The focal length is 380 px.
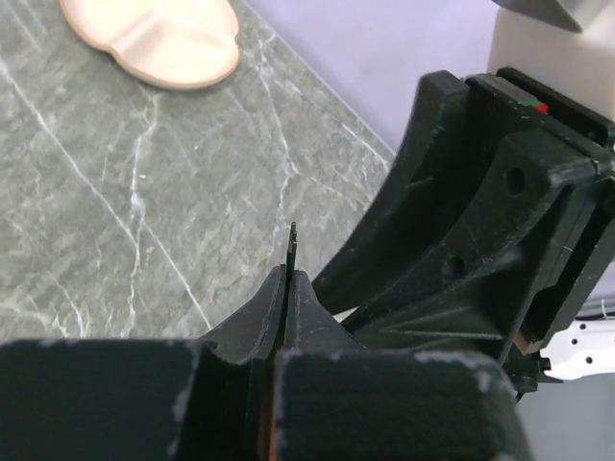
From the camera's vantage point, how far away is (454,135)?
13.5cm

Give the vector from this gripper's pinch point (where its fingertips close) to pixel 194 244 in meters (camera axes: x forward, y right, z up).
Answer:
(0.270, -0.119, 0.005)

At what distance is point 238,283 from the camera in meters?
0.432

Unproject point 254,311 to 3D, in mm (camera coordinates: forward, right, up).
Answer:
(97, -13, -20)

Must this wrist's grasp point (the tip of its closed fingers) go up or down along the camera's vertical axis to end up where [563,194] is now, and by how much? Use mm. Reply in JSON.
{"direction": "up", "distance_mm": 28}

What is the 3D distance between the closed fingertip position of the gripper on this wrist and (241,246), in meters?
0.308

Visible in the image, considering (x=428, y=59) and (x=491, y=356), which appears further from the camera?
(x=428, y=59)

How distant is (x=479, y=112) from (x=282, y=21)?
58.7 cm

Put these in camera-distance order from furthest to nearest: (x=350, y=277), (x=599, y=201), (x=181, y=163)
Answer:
(x=181, y=163)
(x=350, y=277)
(x=599, y=201)

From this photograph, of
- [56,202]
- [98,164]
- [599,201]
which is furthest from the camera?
[98,164]

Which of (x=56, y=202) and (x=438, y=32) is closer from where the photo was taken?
(x=56, y=202)

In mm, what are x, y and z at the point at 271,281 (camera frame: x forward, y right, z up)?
(124, -11, -16)

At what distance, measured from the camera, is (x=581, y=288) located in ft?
0.415

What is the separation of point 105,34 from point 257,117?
0.200 meters

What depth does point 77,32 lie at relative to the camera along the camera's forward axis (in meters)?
0.404

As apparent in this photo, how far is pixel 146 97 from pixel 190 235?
17.8cm

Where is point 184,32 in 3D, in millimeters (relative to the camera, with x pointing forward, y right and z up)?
(472, -155, 254)

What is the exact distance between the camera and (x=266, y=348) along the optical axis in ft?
0.241

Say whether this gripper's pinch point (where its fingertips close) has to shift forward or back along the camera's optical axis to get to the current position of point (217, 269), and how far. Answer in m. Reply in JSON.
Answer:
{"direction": "forward", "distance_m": 0.275}

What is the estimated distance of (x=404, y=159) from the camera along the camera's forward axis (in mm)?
147

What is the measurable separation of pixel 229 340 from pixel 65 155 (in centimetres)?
39.3

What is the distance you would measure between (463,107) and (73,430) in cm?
13.7

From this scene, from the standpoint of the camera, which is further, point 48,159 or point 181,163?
point 181,163

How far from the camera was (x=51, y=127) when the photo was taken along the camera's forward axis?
0.381 m

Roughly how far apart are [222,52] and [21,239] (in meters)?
0.321

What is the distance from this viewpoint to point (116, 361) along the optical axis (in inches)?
1.29

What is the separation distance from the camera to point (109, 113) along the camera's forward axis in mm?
417
